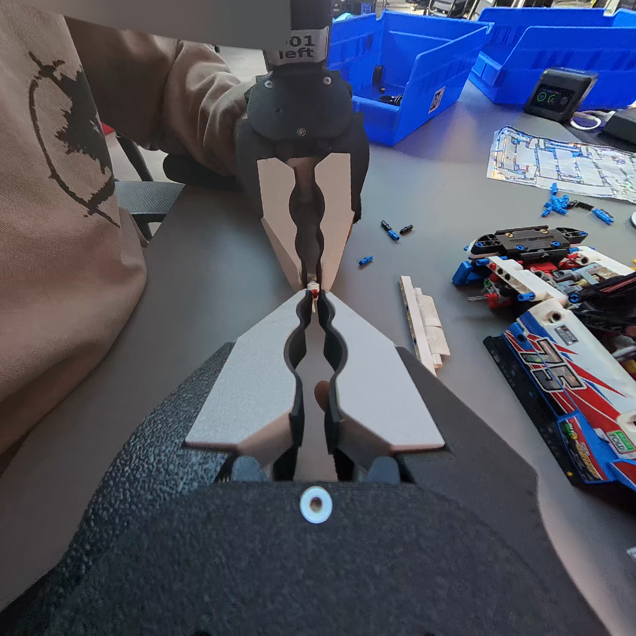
| range to the instruction sheet at pixel x=557, y=161 | 377 mm. |
| range to the white beam assembly at pixel x=425, y=327 | 208 mm. |
| range to pixel x=350, y=370 | 84 mm. |
| range to the beige sleeve at pixel x=202, y=99 | 273 mm. |
| range to pixel x=9, y=338 | 144 mm. |
| range to pixel x=440, y=391 | 78 mm. |
